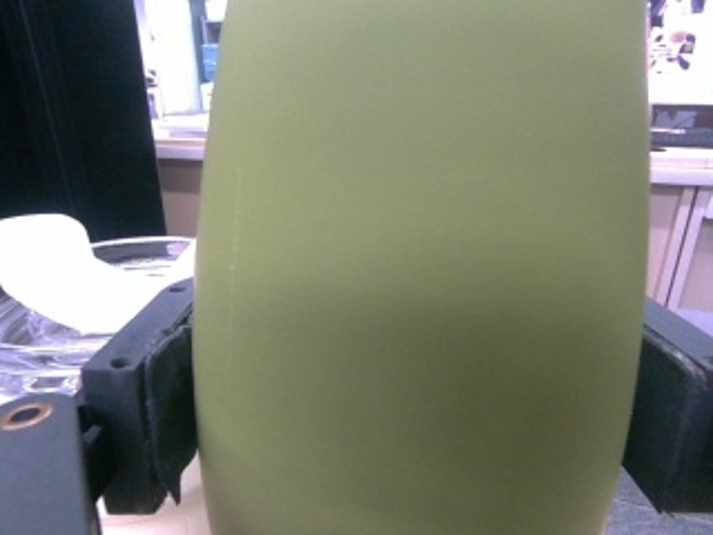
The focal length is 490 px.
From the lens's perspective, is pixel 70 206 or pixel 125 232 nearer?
pixel 70 206

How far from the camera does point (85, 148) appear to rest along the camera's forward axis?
1.297 metres

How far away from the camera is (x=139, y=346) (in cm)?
7.4

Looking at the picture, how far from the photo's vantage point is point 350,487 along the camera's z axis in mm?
63

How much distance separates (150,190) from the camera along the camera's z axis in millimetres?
1446

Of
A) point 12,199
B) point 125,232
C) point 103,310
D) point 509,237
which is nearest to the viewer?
point 509,237

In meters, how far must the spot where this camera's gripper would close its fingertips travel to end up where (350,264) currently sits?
0.057

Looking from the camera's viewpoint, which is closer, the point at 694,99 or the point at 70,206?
the point at 70,206

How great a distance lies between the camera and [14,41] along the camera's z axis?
1138 mm

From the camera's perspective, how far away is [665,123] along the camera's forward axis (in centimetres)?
152.4

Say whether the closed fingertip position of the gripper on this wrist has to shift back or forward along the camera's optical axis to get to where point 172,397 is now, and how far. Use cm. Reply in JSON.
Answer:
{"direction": "back", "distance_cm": 3.6}

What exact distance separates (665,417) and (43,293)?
0.185m

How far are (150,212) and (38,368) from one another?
1444 mm

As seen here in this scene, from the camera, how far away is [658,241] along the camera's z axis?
1.309m

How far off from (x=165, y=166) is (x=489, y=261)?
68.66 inches

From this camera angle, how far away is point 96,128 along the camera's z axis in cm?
130.2

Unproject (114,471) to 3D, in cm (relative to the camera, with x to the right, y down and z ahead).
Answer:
(-3.7, 3.1, 7.2)

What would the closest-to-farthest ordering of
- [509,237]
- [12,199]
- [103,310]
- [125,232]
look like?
[509,237] → [103,310] → [12,199] → [125,232]

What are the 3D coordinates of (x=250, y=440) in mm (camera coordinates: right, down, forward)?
(-14, 23, 65)

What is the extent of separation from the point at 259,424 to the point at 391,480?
0.73 inches

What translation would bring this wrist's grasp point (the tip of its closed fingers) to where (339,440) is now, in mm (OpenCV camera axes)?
(-9, 15, -51)

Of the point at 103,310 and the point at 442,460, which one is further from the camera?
the point at 103,310

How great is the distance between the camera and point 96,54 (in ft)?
4.118

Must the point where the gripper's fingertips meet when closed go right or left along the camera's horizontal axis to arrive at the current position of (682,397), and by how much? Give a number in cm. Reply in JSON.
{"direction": "right", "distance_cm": 4.0}

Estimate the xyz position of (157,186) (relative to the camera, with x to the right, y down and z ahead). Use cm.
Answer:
(-60.5, -24.7, 145.7)

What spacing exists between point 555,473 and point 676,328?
0.113 feet
